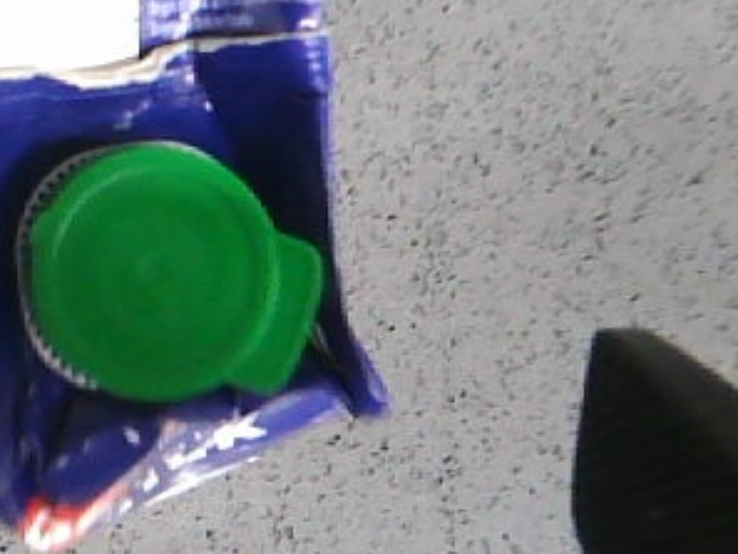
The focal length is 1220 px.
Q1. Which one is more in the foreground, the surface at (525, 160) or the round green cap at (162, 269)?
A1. The round green cap at (162, 269).

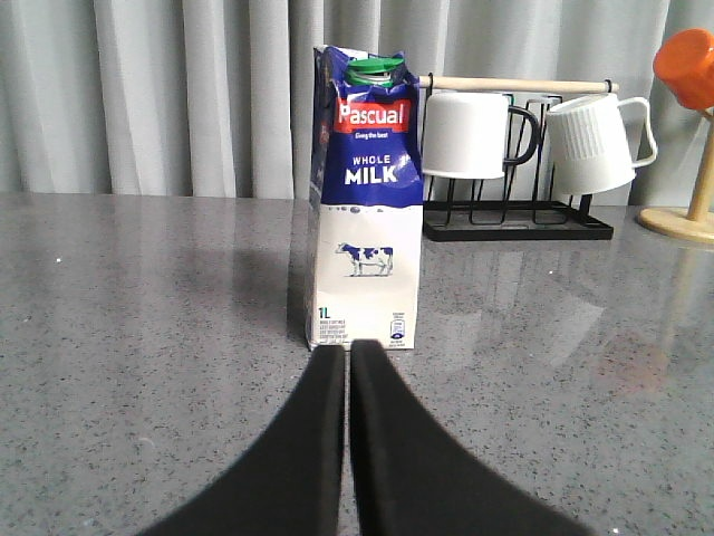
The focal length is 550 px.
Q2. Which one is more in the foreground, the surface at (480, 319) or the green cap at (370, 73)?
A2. The green cap at (370, 73).

